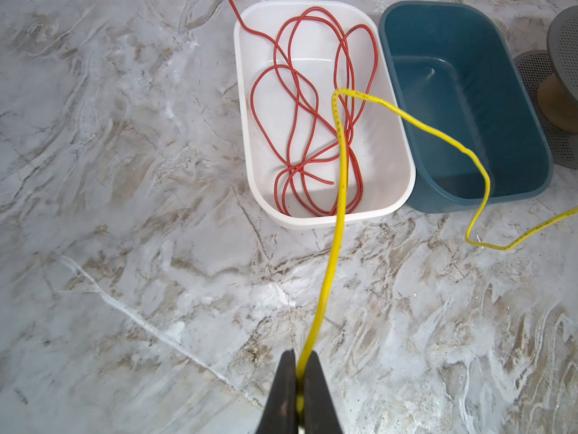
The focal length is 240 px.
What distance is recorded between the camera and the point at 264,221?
278mm

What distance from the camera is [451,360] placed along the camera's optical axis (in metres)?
0.248

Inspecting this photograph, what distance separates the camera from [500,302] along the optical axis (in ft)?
0.881

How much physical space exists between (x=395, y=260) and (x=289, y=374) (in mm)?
232

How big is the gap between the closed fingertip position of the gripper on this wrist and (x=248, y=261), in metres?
0.180

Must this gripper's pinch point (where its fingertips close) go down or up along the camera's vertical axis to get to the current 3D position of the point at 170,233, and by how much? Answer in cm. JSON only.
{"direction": "up", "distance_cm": 3.8}

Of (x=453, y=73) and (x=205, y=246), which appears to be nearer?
(x=205, y=246)

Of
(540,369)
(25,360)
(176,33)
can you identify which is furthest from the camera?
(176,33)

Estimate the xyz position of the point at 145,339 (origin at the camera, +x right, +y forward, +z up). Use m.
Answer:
(-0.138, 0.239, -0.111)

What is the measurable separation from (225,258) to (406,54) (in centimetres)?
36.1

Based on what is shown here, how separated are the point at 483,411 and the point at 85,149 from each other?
0.506 m

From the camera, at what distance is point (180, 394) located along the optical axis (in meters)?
0.227

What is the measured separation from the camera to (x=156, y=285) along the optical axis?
0.253 m

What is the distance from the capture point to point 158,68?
325 millimetres

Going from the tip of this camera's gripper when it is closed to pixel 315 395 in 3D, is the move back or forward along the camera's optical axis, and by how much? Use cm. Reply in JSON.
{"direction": "back", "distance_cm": 2.3}

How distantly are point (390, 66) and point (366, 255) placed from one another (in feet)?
0.631

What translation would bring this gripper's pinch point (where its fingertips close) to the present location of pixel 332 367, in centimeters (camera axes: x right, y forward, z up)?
(4.0, 14.8, -8.9)

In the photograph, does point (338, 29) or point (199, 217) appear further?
point (338, 29)

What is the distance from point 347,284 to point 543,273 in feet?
0.829

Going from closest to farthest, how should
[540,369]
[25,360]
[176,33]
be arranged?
[25,360] → [540,369] → [176,33]

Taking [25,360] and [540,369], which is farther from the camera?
[540,369]

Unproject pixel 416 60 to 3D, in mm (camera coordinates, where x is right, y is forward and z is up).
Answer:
(187, 355, 212)

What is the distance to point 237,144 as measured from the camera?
0.992ft

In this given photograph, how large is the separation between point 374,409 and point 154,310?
238 millimetres

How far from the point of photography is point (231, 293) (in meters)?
0.255

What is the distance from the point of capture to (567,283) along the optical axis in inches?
11.05

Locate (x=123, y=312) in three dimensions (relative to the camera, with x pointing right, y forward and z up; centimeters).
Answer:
(-16.1, 24.4, -8.8)
